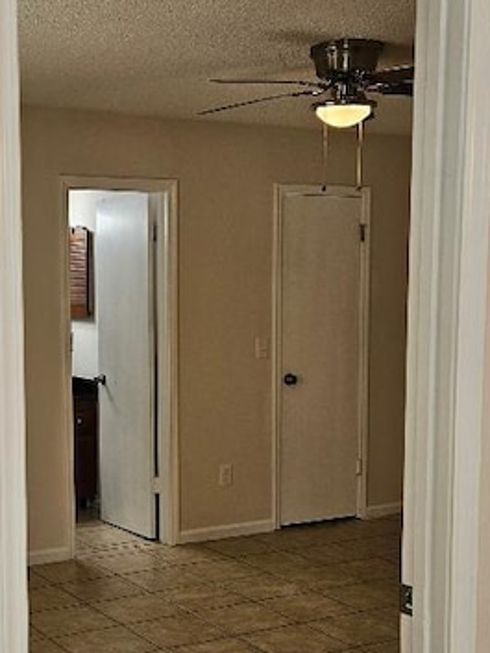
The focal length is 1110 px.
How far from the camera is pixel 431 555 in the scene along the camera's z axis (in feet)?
6.75

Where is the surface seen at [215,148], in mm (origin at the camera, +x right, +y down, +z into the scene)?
(-179, -1015, 6508)

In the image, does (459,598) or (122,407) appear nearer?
(459,598)

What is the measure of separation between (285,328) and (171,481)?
1.19m

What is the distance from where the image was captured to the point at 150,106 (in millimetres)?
5919

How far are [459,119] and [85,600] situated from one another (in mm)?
3894

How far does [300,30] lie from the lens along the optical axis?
4.30 m

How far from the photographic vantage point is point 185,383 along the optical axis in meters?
6.46

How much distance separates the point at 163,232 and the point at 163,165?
14.6 inches

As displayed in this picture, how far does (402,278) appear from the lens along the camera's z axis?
7.39 m

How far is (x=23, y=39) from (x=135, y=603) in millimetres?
2649

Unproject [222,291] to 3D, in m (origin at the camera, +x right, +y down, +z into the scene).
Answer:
(-0.14, -0.20, 6.58)

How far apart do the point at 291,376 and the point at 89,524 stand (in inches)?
63.0

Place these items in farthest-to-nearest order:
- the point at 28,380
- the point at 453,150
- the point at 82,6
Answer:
the point at 28,380
the point at 82,6
the point at 453,150

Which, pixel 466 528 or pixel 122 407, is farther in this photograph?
pixel 122 407

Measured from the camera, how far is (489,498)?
6.84ft

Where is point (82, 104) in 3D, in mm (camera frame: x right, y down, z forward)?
(-855, -1153, 5857)

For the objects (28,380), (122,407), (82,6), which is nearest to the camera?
(82,6)

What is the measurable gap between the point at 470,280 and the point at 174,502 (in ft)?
15.2

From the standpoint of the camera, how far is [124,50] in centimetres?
452

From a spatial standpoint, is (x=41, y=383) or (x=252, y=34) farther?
(x=41, y=383)

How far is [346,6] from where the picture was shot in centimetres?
390

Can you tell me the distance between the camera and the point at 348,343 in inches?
282
